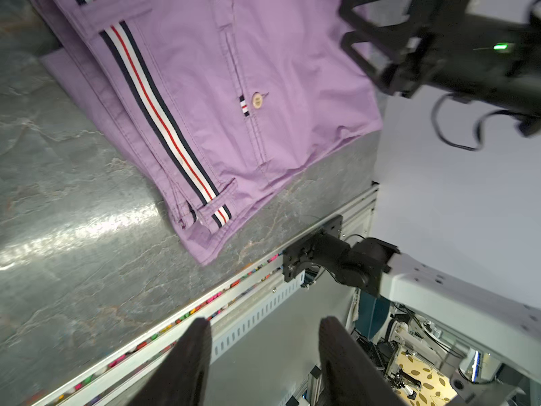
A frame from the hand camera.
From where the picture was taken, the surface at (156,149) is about 184 millimeters away.
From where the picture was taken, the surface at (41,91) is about 141 millimeters away.
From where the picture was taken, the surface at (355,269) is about 383 millimeters away.
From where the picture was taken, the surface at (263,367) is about 477 millimeters away.
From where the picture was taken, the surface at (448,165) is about 530 millimeters away.
